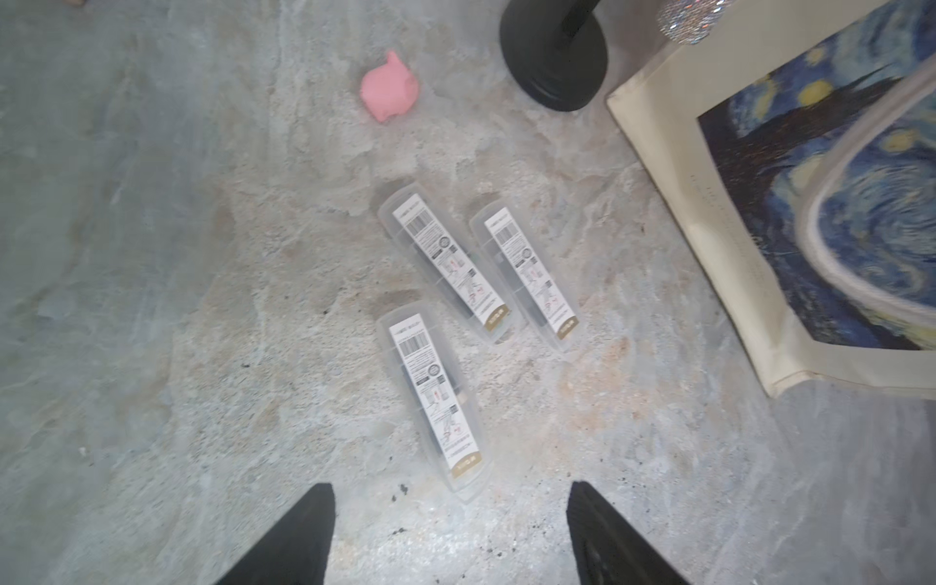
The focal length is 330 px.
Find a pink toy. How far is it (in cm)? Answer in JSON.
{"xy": [388, 86], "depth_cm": 23.8}
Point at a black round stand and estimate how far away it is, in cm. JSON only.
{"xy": [554, 47], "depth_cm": 29.8}
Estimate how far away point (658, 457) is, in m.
0.303
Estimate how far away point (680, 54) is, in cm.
27.0
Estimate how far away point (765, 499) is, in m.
0.340
